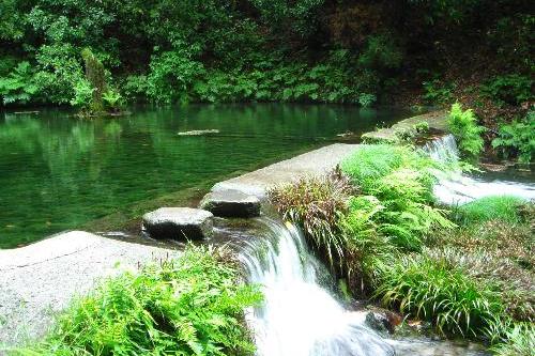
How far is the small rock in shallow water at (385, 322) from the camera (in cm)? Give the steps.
Edges: (365, 316), (400, 323)
Actual size: about 36.3 cm
Size in pixels = sqrt((400 - 365)^2 + (323 - 316)^2) = 36 px
Focal length: about 600 px
Depth = focal length * actual size / size in pixels = 600 * 36.3 / 36 = 605.0 cm
